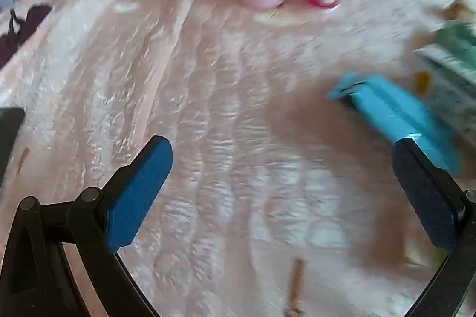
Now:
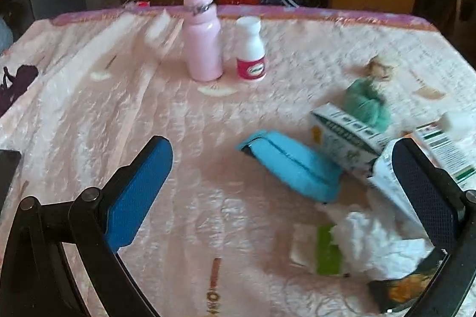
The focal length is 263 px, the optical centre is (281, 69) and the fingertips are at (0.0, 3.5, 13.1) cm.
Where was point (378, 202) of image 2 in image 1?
out of view
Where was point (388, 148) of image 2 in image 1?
out of view
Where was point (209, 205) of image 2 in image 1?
[284, 180]
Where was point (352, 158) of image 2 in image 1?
[470, 117]
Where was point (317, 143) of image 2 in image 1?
[421, 94]
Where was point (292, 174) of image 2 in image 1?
[410, 135]
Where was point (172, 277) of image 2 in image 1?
[233, 290]
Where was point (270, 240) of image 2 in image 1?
[371, 229]
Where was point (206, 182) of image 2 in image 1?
[278, 145]
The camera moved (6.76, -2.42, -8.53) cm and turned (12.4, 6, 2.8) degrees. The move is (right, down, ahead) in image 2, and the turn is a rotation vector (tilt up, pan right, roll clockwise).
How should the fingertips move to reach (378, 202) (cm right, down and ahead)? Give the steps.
Same point in image 1: out of view, so can't triangulate
Depth ≈ 22.6 cm
Right of the camera ≈ 9.6 cm
Down from the camera ≈ 13.3 cm
Offset = (right, down, depth) − fingertips = (9.6, 13.3, 22.6) − (0.0, 3.5, 13.1) = (9.6, 9.8, 9.5) cm
Between the fingers? no
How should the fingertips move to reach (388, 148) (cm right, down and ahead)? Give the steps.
Same point in image 1: out of view, so can't triangulate
Depth ≈ 24.0 cm
Right of the camera ≈ 10.7 cm
Down from the camera ≈ 7.9 cm
Offset = (right, down, depth) − fingertips = (10.7, 7.9, 24.0) − (0.0, 3.5, 13.1) = (10.7, 4.4, 10.9) cm
Between the fingers? no
